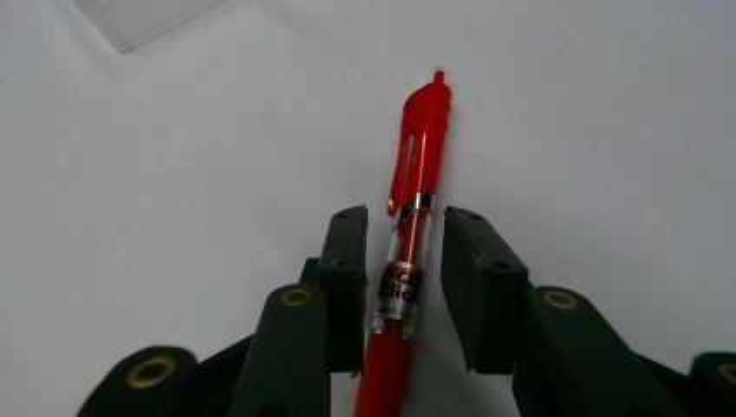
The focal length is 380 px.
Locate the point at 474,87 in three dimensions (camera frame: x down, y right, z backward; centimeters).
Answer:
(-4.5, 4.1, -14.2)

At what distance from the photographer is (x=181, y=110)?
14.7cm

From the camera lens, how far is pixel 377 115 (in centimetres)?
13.9

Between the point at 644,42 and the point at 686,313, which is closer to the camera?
the point at 686,313

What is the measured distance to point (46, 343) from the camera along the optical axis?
0.110 meters

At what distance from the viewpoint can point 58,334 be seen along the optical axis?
0.364 ft

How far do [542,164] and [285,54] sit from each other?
109mm

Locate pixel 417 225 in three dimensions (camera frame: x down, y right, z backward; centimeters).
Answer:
(0.4, 1.2, -9.4)

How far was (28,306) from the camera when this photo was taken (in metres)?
0.115

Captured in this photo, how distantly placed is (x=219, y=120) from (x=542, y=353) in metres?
0.132

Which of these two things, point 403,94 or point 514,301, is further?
point 403,94

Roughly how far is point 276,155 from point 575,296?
4.04 inches

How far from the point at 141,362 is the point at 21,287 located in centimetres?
9.8

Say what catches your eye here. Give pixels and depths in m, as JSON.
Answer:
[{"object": "red plastic click pen", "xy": [415, 226], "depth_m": 0.094}]

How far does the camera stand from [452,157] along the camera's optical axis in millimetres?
129

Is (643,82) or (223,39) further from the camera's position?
(223,39)

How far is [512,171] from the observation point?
4.94 inches

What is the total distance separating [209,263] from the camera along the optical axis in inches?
4.64
